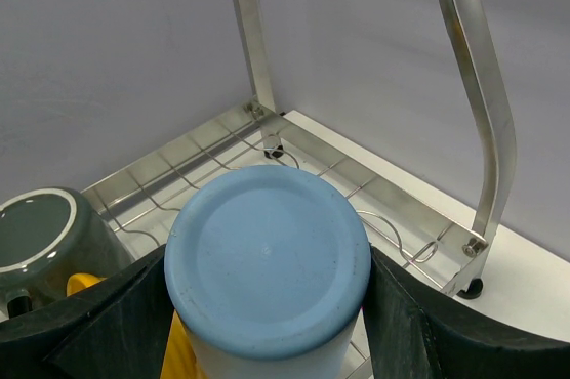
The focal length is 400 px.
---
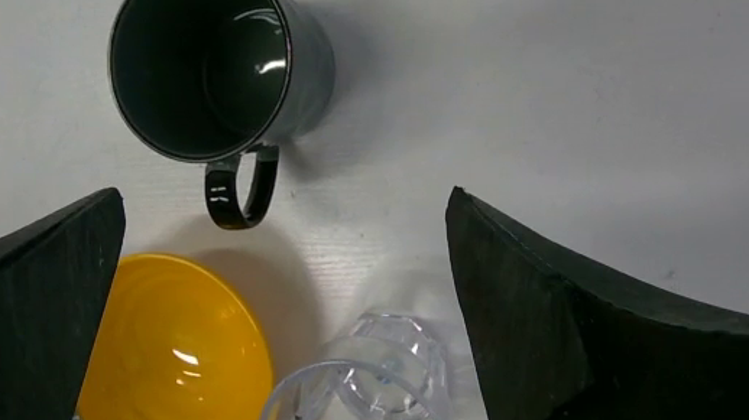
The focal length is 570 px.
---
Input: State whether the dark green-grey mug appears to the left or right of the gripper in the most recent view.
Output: left
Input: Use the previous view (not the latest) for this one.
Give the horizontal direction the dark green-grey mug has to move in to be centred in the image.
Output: right
